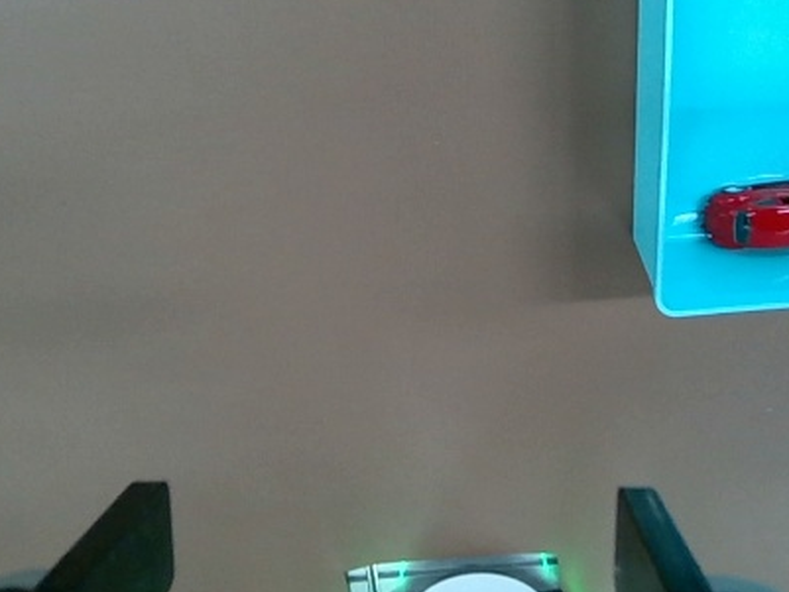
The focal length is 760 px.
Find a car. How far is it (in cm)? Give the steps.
Pixel: (770, 215)
Edges: (772, 182), (780, 247)
Size in pixels = √((780 - 772)² + (247 - 182)²) = 65 px
True size ≈ 4.9 cm
Depth = focal length × true size / size in pixels = 760 × 4.9 / 65 = 57.3 cm
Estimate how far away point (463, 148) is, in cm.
57.0
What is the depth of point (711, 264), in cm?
56.2
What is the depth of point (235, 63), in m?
0.545
